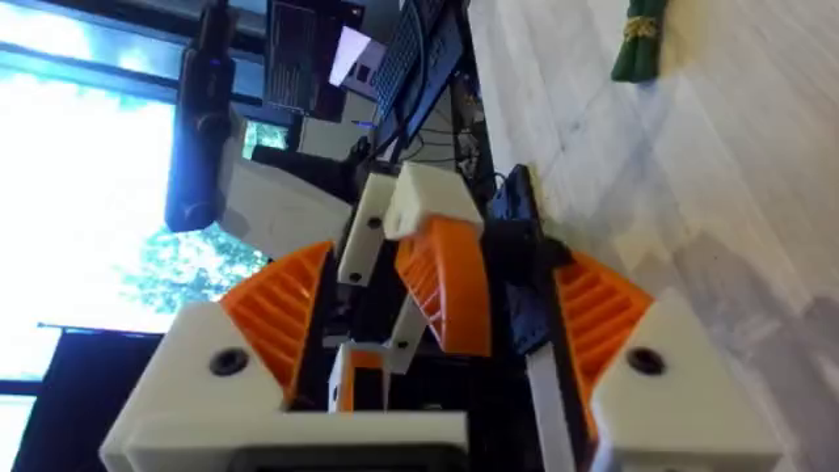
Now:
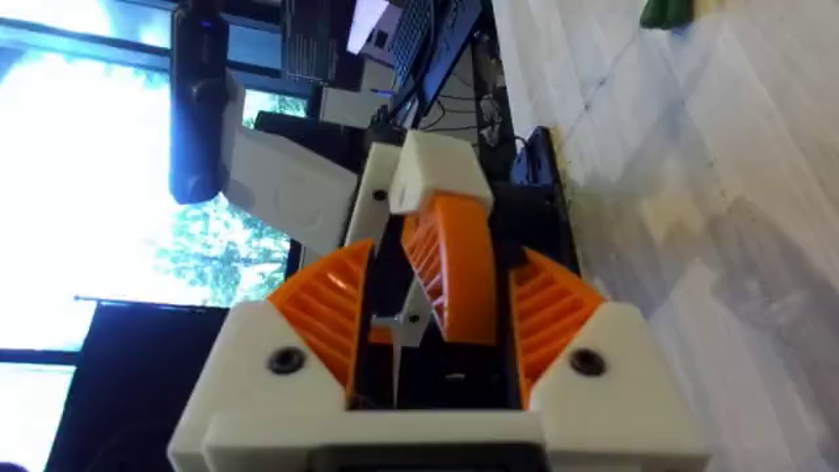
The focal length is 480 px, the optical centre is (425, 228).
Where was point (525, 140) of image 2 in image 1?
[504, 177]
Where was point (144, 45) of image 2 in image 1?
[121, 68]
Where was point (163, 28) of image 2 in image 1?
[143, 53]
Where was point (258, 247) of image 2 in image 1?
[230, 274]
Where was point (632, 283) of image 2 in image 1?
hidden
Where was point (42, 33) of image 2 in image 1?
[21, 54]
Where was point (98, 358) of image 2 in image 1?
[61, 388]
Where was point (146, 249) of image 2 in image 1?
[113, 275]
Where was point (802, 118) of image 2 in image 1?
[753, 167]
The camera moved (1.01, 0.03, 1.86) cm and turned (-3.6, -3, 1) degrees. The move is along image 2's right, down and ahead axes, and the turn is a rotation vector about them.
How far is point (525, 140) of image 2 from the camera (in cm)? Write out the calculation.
Same point in image 1: (504, 177)
Lens distortion: small
Corrected for the turn = (504, 177) rotated by (3.6, 3, -1) degrees = (530, 144)
Parallax in x = 530 - 525 = 5 px, too small to triangulate
Depth by eye ≈ 53.3 cm
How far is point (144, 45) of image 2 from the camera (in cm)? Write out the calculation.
Same point in image 1: (121, 68)
Lens distortion: small
Corrected for the turn = (121, 68) rotated by (3.6, 3, -1) degrees = (146, 45)
Parallax in x = 146 - 144 = 2 px, too small to triangulate
Depth by eye ≈ 301.7 cm
